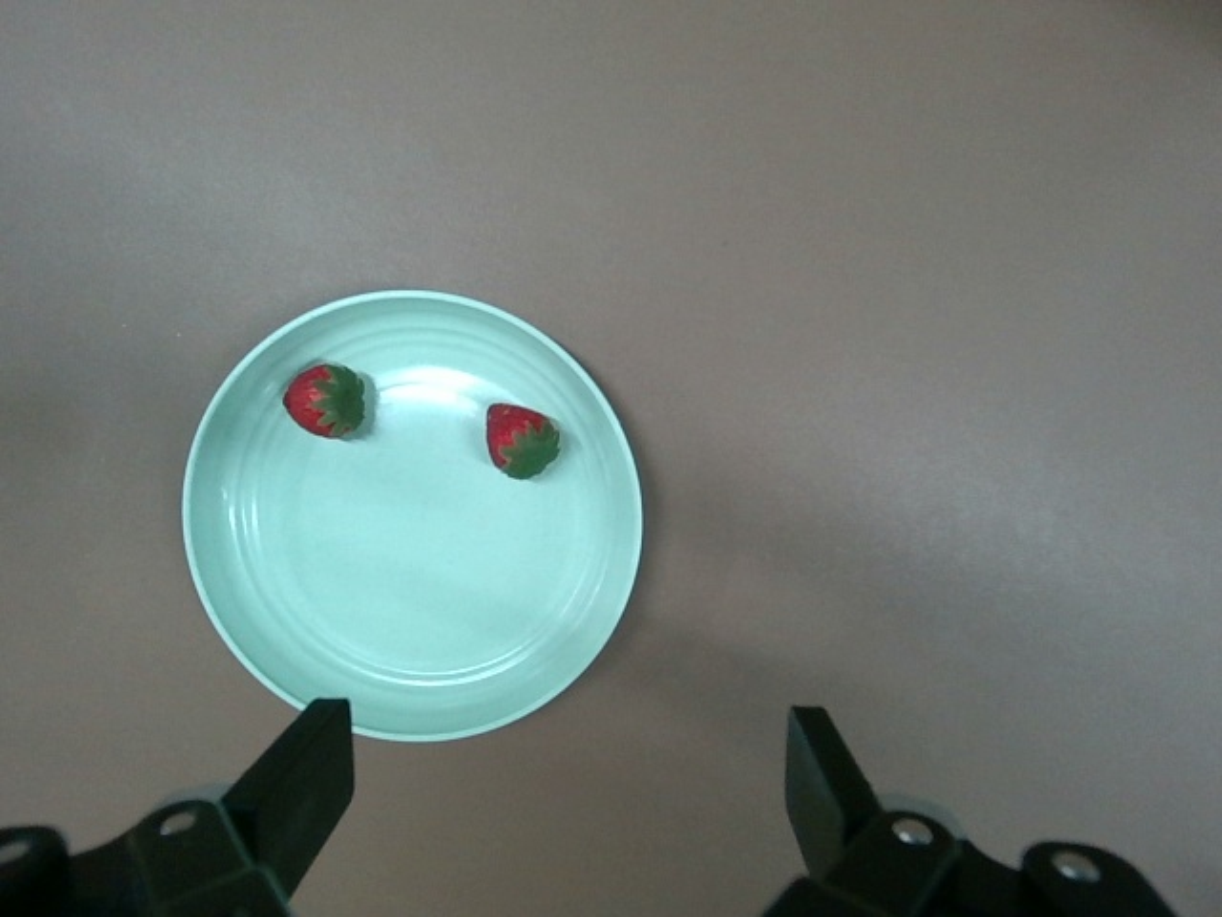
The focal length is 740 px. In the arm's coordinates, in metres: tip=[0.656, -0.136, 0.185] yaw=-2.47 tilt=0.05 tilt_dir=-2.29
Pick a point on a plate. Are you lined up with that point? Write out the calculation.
Plate: pixel (411, 583)
Spot straight below the gripper: (577, 570)
Offset right in the picture: about -0.078 m
Offset up in the picture: about -0.006 m
Picture right, in the arm's axes = (cos(yaw), sin(yaw)) = (cos(-2.47), sin(-2.47)) = (-0.783, -0.622)
Picture up, in the arm's axes = (-sin(yaw), cos(yaw)) = (0.622, -0.783)
Move = offset right * picture right + offset up * picture up = -0.078 * (-0.783, -0.622) + (-0.006) * (0.622, -0.783) = (0.057, 0.053) m
Goal = tip + move = (0.656, -0.136) + (0.057, 0.053) = (0.713, -0.083) m
Length of the move = sqrt(0.057^2 + 0.053^2) = 0.078 m
Lined up (within 0.02 m)? 0.078 >= 0.02, so no
